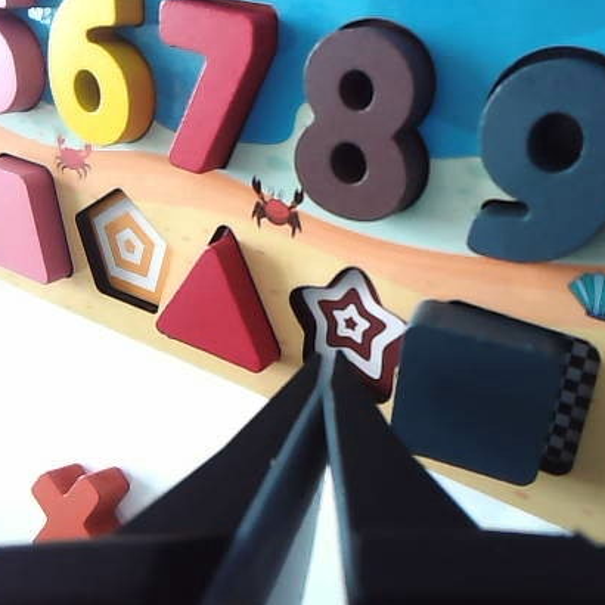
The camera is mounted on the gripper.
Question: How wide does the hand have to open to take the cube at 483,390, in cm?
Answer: 4.4 centimeters

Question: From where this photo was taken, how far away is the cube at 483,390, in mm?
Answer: 139 millimeters

